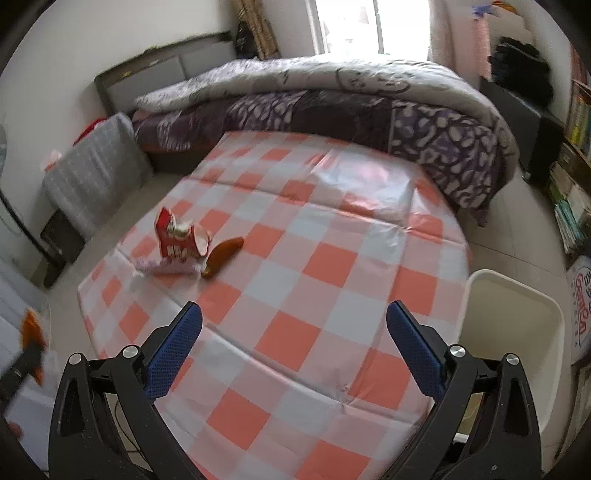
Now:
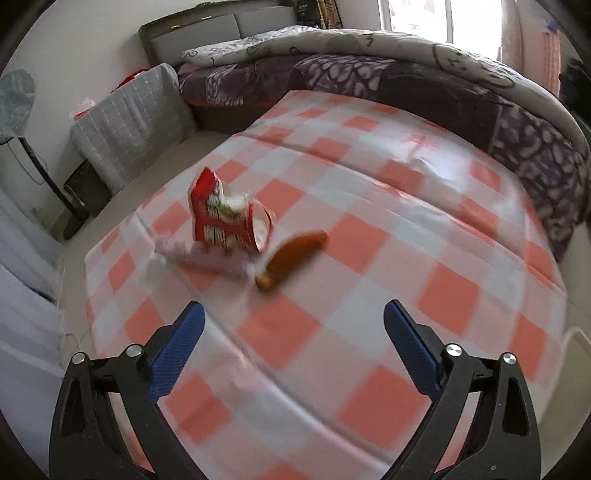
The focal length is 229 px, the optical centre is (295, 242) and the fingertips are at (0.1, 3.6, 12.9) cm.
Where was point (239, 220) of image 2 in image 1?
[186, 237]
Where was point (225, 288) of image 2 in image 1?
[183, 282]
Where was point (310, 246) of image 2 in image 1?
[233, 247]
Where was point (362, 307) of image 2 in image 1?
[267, 277]
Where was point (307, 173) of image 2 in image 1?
[233, 201]
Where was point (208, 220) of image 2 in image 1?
[168, 242]
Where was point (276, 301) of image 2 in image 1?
[214, 284]
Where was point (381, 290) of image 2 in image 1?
[278, 266]
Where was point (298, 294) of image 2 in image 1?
[227, 276]
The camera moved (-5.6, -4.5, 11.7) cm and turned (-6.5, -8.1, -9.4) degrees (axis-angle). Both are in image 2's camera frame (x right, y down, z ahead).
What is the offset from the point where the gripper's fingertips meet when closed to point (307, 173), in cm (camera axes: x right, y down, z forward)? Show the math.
In image 1: (233, 201)
Lens distortion: too large to triangulate
Depth by eye ≈ 29.4 cm
Right of the camera ≈ 1.5 cm
Down from the camera ≈ -9.1 cm
Offset = (right, down, depth) - fingertips = (1.5, -9.1, 29.4) - (0.1, 3.6, 12.9) = (1.4, -12.7, 16.5) cm
Between the fingers? no
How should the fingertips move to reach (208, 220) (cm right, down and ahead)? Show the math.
In image 1: (168, 242)
Lens distortion: too large to triangulate
Depth by eye ≈ 22.6 cm
Right of the camera ≈ -9.2 cm
Down from the camera ≈ -2.2 cm
Offset = (right, down, depth) - fingertips = (-9.2, -2.2, 22.6) - (0.1, 3.6, 12.9) = (-9.3, -5.8, 9.7) cm
Between the fingers? no
